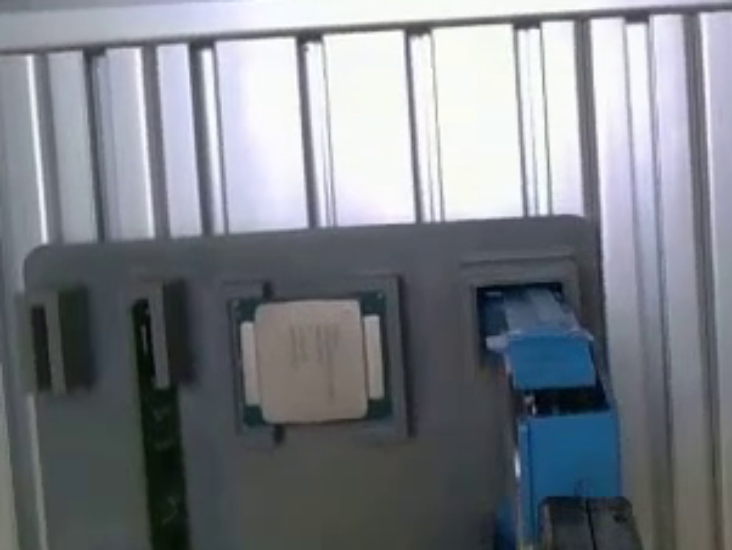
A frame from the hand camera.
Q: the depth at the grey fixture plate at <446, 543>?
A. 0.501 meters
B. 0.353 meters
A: B. 0.353 meters
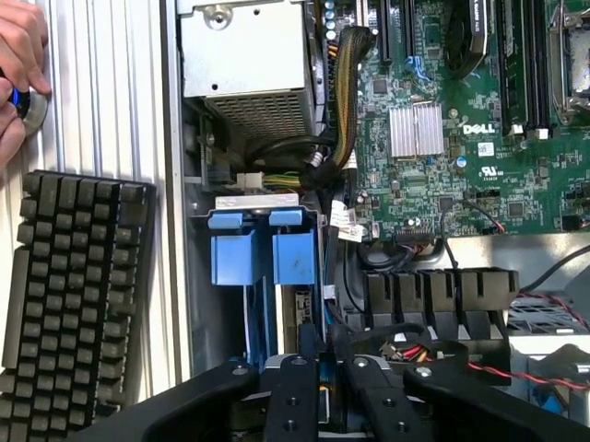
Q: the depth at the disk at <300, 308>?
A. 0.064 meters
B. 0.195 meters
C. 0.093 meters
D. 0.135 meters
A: B. 0.195 meters
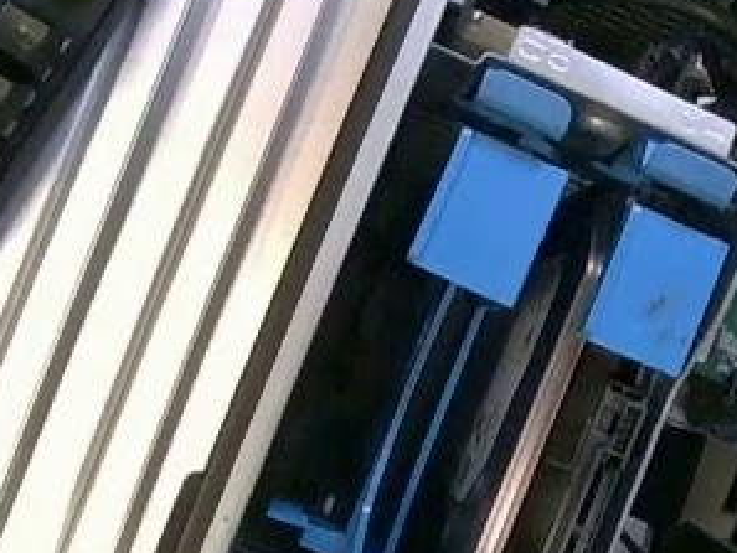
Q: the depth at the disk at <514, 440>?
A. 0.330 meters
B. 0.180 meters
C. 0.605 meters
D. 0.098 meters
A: B. 0.180 meters
